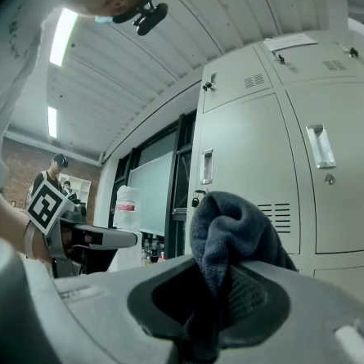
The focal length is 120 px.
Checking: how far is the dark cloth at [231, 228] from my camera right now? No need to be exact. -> Close to 3 inches.
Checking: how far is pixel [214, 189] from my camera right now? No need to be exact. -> Close to 12 inches.
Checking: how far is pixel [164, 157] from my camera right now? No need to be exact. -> Close to 82 inches.
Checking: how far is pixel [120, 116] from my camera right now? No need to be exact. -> Close to 100 inches.
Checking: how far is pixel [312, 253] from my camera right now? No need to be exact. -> Close to 5 inches.
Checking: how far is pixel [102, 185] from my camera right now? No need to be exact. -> Close to 141 inches.
